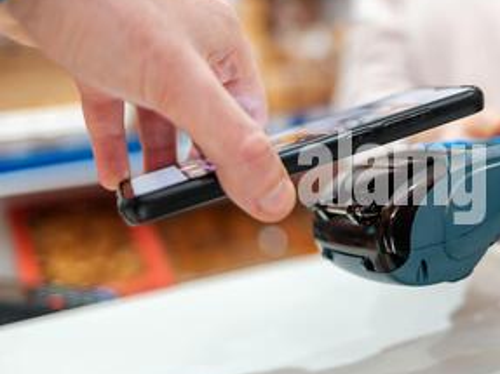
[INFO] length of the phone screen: 13.8 centimeters
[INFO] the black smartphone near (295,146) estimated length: 14.2 centimeters
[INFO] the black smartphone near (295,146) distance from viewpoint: 49.4 centimeters
